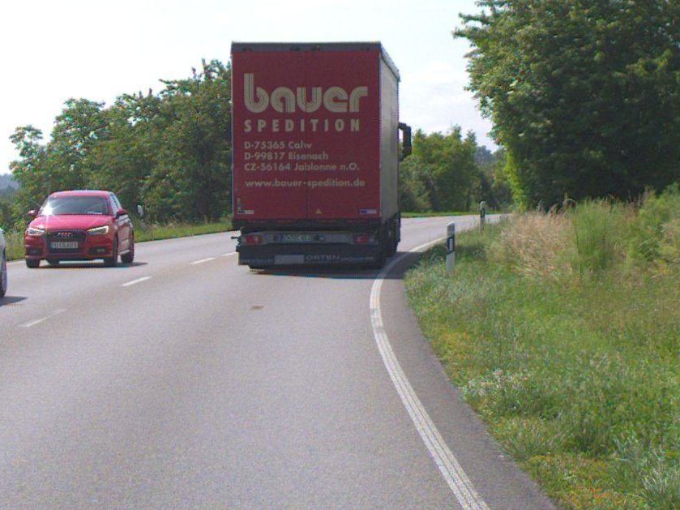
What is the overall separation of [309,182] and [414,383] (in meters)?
24.9

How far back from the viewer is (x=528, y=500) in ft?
45.2

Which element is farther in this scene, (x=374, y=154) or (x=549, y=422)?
(x=374, y=154)

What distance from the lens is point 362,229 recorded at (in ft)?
164

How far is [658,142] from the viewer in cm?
7058

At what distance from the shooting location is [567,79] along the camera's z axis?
229 feet

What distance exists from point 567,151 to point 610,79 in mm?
2175

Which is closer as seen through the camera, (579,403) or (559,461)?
(559,461)

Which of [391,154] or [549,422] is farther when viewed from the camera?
[391,154]

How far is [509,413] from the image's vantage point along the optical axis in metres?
18.4

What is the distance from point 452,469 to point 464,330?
1318cm

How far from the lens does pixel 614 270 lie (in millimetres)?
35634

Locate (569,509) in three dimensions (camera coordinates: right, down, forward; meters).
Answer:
(1.09, 1.21, 13.34)

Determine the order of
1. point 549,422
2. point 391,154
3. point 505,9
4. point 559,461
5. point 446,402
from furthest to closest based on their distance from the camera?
point 505,9
point 391,154
point 446,402
point 549,422
point 559,461

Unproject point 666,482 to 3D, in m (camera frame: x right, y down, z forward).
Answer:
(1.59, 1.10, 13.63)

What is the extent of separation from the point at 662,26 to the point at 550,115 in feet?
11.8

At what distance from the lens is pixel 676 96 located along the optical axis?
68.4m

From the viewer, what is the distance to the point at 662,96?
67.8 meters

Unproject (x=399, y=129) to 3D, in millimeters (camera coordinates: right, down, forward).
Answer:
(998, -2084, 46483)

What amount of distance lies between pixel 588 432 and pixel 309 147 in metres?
31.1

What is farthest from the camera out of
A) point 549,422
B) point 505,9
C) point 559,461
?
point 505,9

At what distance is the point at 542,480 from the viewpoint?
1464 centimetres

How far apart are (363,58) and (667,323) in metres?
18.8
